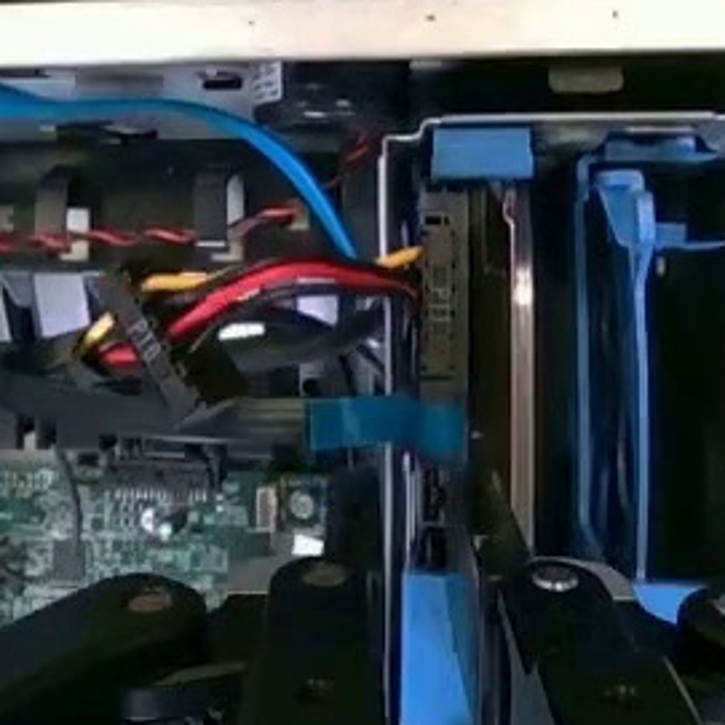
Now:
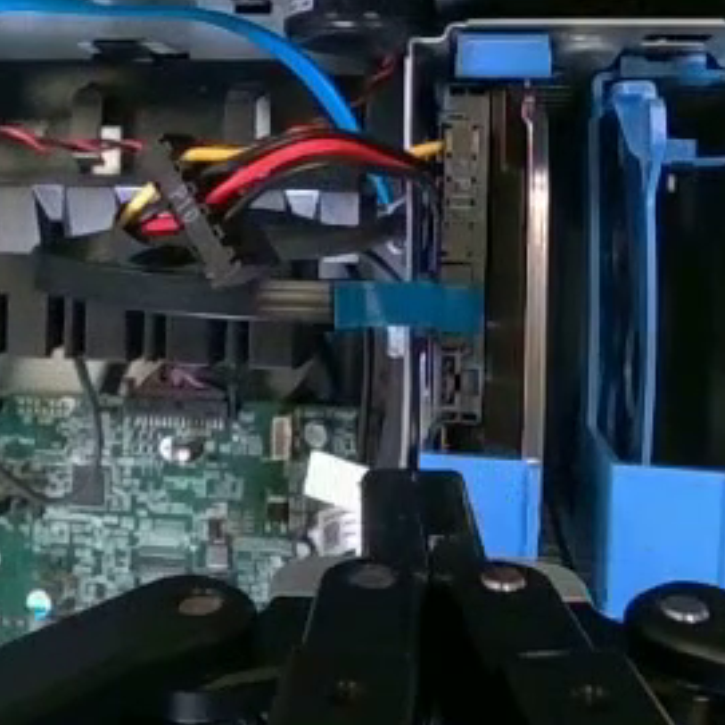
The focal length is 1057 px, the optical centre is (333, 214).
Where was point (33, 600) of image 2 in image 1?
hidden
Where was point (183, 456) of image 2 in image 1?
[166, 528]
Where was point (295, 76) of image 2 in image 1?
[267, 159]
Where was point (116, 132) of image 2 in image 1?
[83, 218]
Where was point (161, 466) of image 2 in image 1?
[144, 539]
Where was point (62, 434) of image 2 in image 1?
[41, 508]
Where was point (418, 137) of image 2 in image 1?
[394, 232]
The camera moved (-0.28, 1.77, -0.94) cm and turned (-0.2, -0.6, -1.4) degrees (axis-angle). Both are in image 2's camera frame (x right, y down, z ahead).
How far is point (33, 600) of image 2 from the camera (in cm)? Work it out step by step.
Same point in image 1: hidden, so can't triangulate
Estimated depth ≈ 33.7 cm
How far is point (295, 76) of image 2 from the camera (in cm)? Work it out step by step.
Same point in image 1: (267, 159)
Lens distortion: small
With the camera's turn undone = (267, 159) rotated by (0.2, 0.6, 1.4) degrees = (280, 154)
Disparity in y = 154 - 76 = 78 px
Pixels from centre = 154 - 214 = -60 px
Depth = (focal length × move down - pixels from centre × move ahead) / disparity = (1057 × 1.77 - (-60) × (-0.94)) / 78 = (1870.89 - 56.4) / 78 = 1814.49 / 78 = 23.3 cm
